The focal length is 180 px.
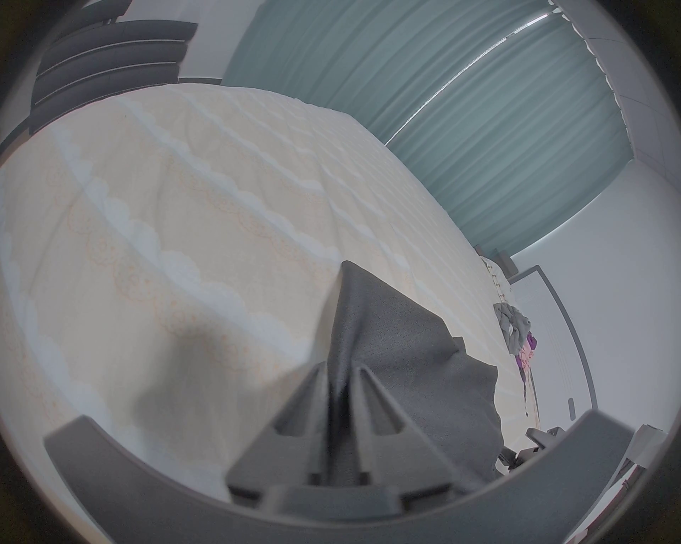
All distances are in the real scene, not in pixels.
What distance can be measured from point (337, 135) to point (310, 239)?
42.6 cm

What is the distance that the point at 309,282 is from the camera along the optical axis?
0.121 metres

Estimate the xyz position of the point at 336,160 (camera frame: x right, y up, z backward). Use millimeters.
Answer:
(-6, 185, -278)

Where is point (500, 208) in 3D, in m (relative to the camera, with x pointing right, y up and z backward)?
(1.447, 0.578, -1.269)

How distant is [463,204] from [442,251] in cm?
136.6

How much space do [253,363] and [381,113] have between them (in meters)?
1.596

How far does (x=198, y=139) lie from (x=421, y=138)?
1.532 m

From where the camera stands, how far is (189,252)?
0.258 feet

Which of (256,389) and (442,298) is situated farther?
(442,298)

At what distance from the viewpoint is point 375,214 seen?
257 millimetres

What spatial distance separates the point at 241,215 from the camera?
0.111m

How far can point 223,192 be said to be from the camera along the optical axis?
0.358 ft

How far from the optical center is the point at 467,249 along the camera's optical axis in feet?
2.908

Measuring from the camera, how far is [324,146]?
0.944ft

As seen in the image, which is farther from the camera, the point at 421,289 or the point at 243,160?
the point at 421,289

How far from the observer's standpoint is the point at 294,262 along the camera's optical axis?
0.396ft

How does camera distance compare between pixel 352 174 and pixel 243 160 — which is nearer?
pixel 243 160

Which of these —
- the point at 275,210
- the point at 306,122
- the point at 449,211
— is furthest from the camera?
the point at 449,211

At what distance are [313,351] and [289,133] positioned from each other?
29.0 centimetres

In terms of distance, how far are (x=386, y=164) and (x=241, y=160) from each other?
1.897 ft

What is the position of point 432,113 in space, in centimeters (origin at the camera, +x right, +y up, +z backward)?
(66.4, 114.6, -97.3)

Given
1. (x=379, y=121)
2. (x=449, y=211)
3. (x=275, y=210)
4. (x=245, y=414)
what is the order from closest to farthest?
(x=245, y=414), (x=275, y=210), (x=379, y=121), (x=449, y=211)

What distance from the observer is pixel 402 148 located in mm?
1211
